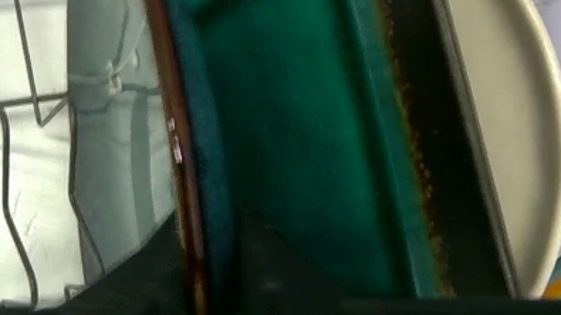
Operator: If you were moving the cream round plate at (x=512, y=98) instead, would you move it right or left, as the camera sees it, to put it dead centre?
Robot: Left
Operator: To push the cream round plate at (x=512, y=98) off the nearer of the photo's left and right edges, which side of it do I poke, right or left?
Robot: Left
